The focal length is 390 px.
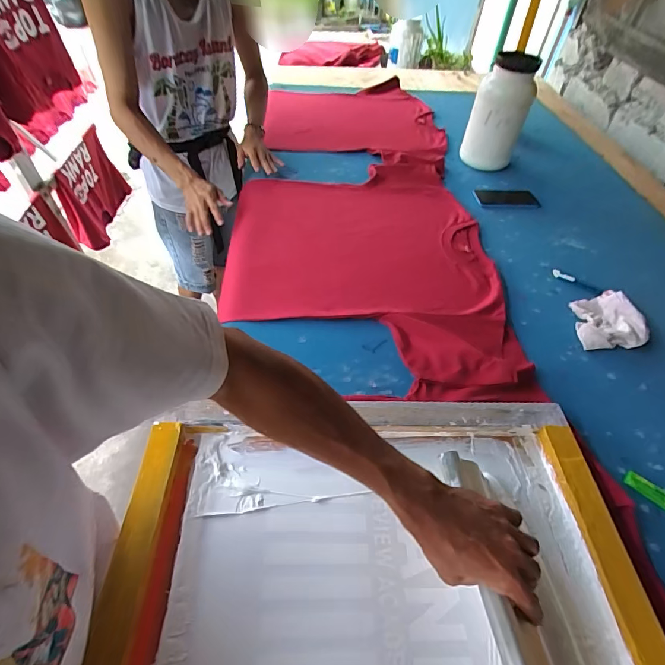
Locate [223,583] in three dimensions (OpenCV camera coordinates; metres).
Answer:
(-0.127, 0.293, 0.461)

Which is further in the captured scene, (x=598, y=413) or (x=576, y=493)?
(x=598, y=413)

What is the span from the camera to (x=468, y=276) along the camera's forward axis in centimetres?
86.5

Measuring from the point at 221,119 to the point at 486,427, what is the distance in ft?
3.490

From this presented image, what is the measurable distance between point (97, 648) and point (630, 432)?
760 millimetres

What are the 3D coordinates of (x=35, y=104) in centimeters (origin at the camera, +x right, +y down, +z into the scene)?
(-91.4, -70.1, 121.3)

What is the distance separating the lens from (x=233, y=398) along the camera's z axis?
0.384 m

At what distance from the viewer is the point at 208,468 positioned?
1.803ft

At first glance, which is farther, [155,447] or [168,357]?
[155,447]

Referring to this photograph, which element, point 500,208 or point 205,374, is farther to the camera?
point 500,208

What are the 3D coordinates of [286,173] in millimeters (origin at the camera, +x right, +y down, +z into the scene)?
(-130, -449, 1112)

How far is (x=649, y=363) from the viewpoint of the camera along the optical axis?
72.6 cm

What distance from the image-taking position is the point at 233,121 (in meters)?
1.200

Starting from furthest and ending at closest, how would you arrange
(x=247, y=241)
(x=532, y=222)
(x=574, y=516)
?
(x=532, y=222), (x=247, y=241), (x=574, y=516)

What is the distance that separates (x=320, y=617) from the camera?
444mm

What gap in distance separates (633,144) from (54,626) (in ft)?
6.722

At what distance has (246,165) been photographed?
1104mm

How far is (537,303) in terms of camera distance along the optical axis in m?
0.823

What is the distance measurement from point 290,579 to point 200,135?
1.123m

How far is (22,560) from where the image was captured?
8.89 inches

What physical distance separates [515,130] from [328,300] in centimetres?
83.5

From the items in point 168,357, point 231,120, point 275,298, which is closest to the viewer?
point 168,357

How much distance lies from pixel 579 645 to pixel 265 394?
444 millimetres
